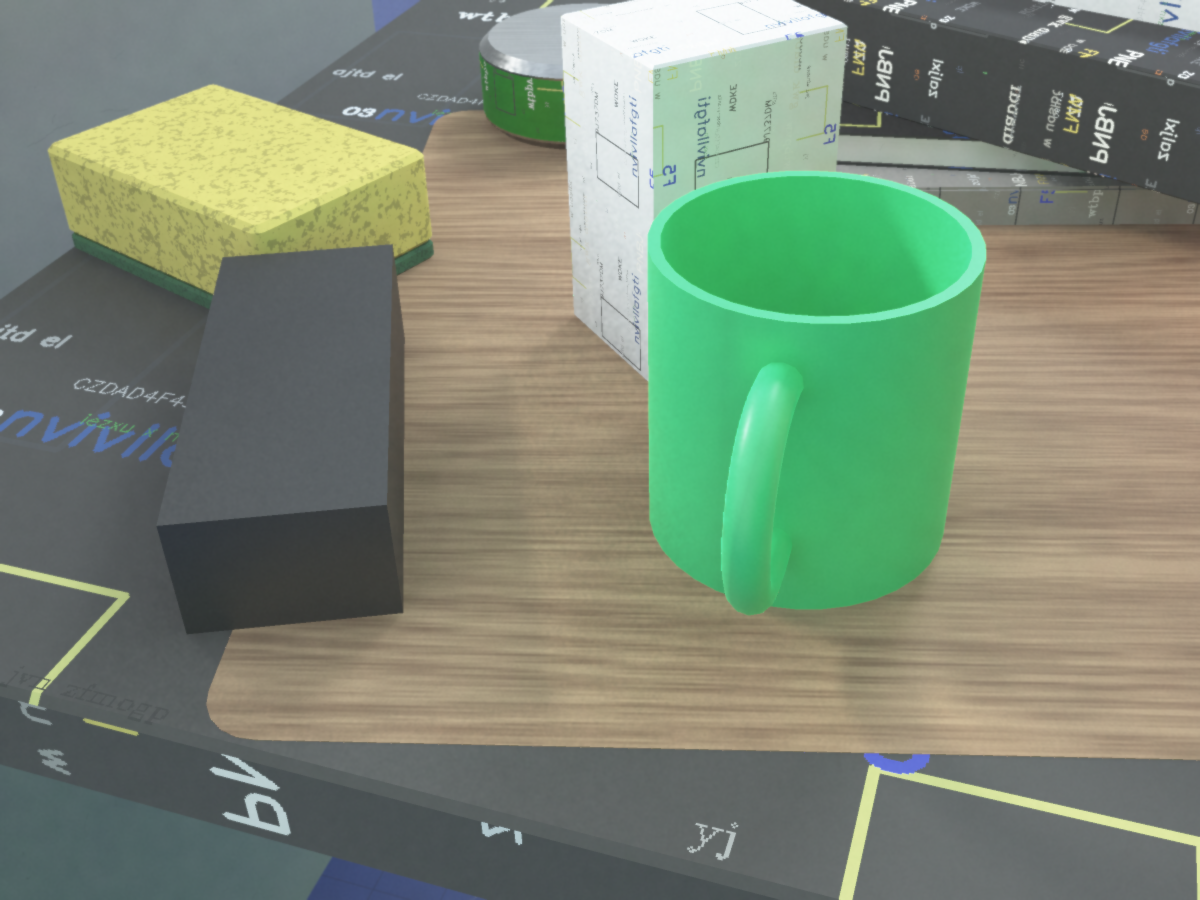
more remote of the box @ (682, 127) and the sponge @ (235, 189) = the sponge
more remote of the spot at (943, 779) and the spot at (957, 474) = the spot at (957, 474)
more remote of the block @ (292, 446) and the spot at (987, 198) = the spot at (987, 198)
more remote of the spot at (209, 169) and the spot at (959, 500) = the spot at (209, 169)
